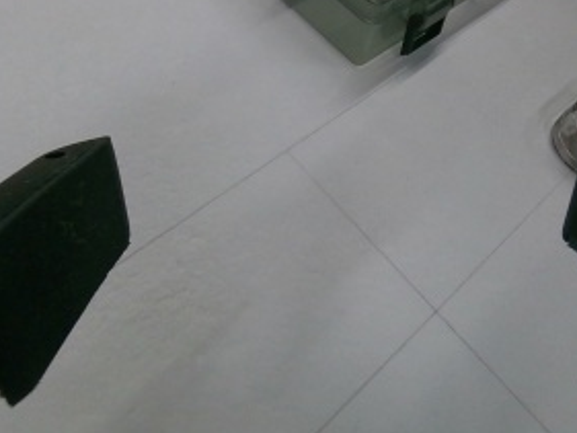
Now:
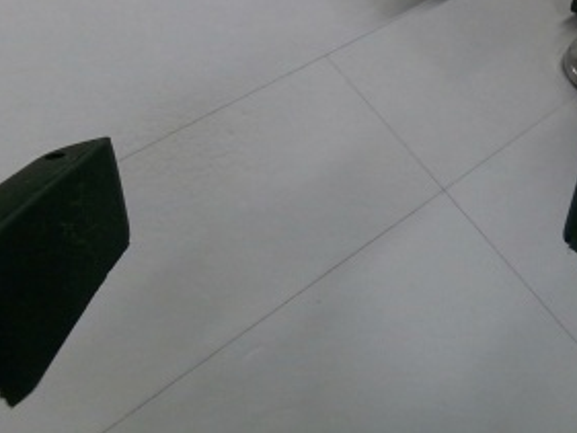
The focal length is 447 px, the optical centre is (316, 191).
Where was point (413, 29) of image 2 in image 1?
[384, 110]
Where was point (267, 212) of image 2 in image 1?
[228, 368]
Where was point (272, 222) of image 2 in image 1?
[234, 381]
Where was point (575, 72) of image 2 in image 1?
[568, 152]
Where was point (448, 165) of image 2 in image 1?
[438, 279]
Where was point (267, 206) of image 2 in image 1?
[228, 359]
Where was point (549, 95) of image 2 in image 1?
[540, 178]
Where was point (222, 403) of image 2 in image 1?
out of view
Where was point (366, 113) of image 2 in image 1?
[338, 222]
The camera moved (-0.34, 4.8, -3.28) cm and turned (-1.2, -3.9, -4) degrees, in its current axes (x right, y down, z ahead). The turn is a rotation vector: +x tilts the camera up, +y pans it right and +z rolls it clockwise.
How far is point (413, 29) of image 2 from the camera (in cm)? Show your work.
In image 1: (384, 110)
Lens distortion: small
Without the rotation = (384, 110) rotated by (1.2, 3.9, 4) degrees = (422, 105)
Parallax in y = 105 - 29 = 76 px
Pixels from centre = 105 - 191 = -86 px
Depth = (focal length * move down - pixels from centre * move ahead) / parallax = (447 * 4.8 - (-86) * (-3.28)) / 76 = (2145.6 - 282.08) / 76 = 1863.52 / 76 = 24.5 cm
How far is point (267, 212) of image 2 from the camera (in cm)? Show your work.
In image 1: (228, 368)
Lens distortion: small
Without the rotation = (228, 368) rotated by (1.2, 3.9, 4) degrees = (248, 350)
Parallax in y = 350 - 212 = 138 px
Pixels from centre = 350 - 191 = 159 px
Depth = (focal length * move down - pixels from centre * move ahead) / parallax = (447 * 4.8 - 159 * (-3.28)) / 138 = (2145.6 - (-521.52)) / 138 = 2667.12 / 138 = 19.3 cm
